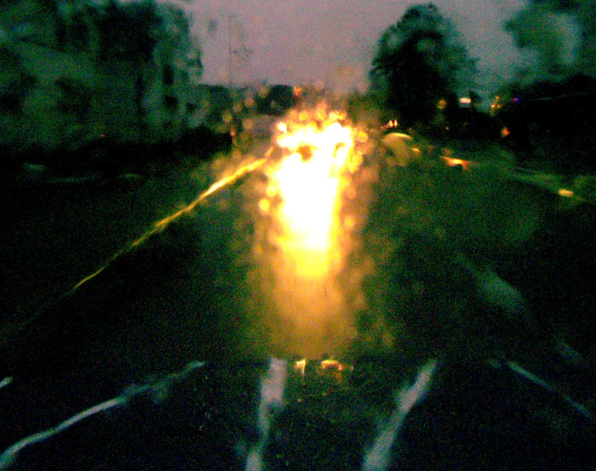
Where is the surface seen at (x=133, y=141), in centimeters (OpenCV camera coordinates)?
(-1003, -556, 2679)

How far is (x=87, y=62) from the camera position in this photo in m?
18.1

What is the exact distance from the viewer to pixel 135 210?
916cm

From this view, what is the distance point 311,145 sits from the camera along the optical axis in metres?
27.5

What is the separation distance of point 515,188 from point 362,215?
6.94 metres

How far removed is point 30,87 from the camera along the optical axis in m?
15.2

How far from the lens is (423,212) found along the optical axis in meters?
8.74

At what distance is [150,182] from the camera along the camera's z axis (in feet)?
47.7

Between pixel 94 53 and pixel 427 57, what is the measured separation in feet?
144

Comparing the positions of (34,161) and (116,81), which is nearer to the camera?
(34,161)

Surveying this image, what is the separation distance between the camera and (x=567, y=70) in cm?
2751

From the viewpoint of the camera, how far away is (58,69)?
1612cm

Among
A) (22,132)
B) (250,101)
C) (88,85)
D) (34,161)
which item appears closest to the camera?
(22,132)

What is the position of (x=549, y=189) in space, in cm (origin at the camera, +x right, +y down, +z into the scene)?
(619, -115, 1152)

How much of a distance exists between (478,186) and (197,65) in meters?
29.4

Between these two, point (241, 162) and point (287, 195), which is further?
point (241, 162)

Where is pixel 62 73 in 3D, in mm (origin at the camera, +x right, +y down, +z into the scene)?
(-9158, -6098, 16394)

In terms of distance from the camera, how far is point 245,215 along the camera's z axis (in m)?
9.00

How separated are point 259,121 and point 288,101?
5745 mm

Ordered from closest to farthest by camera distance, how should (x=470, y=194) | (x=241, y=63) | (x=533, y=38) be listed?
(x=470, y=194)
(x=241, y=63)
(x=533, y=38)

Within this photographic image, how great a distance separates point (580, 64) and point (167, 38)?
25503mm

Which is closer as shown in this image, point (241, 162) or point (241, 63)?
point (241, 162)

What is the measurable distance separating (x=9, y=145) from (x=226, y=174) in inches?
276
